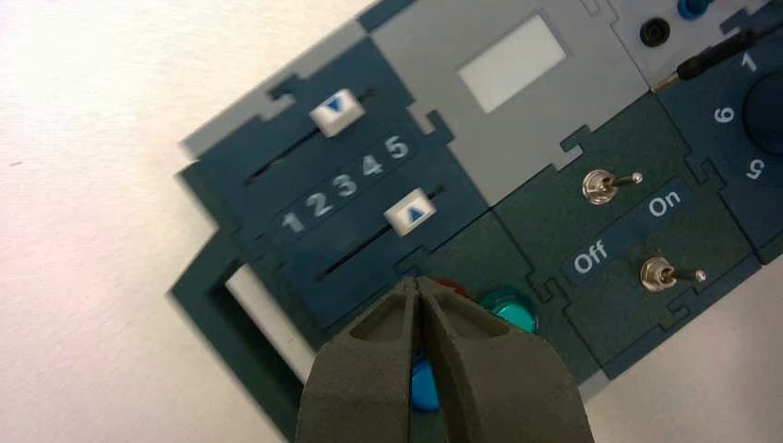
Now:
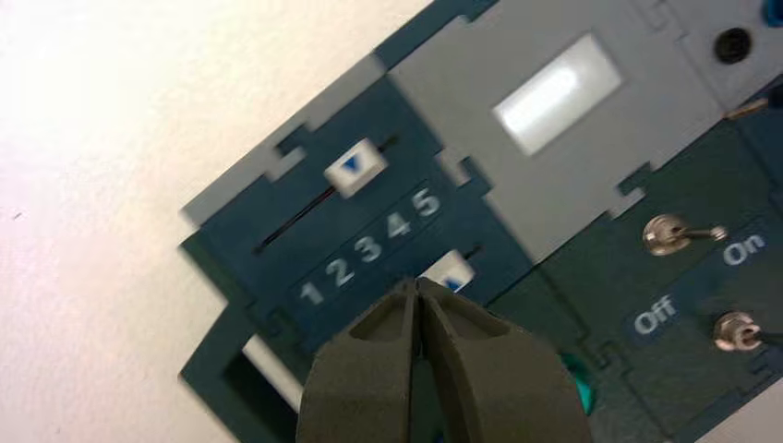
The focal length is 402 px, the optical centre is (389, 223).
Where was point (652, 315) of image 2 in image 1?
[588, 256]
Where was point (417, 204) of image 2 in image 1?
[389, 148]
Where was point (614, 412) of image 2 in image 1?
[555, 342]
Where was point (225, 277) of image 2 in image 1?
[217, 204]
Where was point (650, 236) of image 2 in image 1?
[587, 187]
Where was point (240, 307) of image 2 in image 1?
[228, 232]
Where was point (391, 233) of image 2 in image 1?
[365, 172]
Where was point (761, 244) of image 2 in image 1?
[678, 199]
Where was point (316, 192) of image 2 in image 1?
[302, 133]
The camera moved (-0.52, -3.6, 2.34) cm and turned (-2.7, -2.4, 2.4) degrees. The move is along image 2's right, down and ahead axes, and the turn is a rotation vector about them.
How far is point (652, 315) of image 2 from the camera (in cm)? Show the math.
Same point in image 1: (588, 256)
Lens distortion: small
Without the rotation = (588, 256) rotated by (2.7, 2.4, -2.4) degrees = (610, 229)
Parallax in y = 229 - 315 = -86 px
Pixels from centre = 229 - 223 = 6 px
Depth = (focal length × move down - pixels from centre × move ahead) / parallax = (402 × (-3.6) - 6 × 2.34) / (-86) = (-1447.2 - 14.04) / (-86) = -1461.24 / (-86) = 17.0 cm
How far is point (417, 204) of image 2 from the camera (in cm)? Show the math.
Same point in image 1: (389, 148)
Lens distortion: small
Without the rotation = (389, 148) rotated by (2.7, 2.4, -2.4) degrees = (402, 128)
Parallax in y = 128 - 204 = -76 px
Pixels from centre = 128 - 223 = -95 px
Depth = (focal length × move down - pixels from centre × move ahead) / parallax = (402 × (-3.6) - (-95) × 2.34) / (-76) = (-1447.2 - (-222.3)) / (-76) = -1224.9 / (-76) = 16.1 cm
